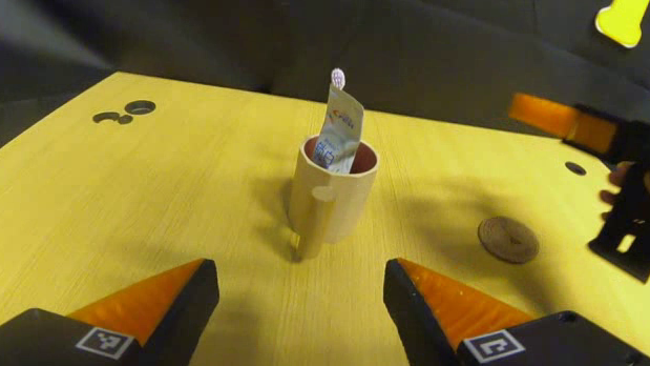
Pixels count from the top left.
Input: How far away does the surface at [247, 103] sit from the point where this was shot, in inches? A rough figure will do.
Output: ~23 inches
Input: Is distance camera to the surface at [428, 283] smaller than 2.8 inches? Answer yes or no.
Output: no
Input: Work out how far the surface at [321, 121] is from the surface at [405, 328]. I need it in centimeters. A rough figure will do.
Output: ~50 centimeters
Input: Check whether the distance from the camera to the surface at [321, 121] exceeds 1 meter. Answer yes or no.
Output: no
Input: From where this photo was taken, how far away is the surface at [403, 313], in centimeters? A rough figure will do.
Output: ~13 centimeters
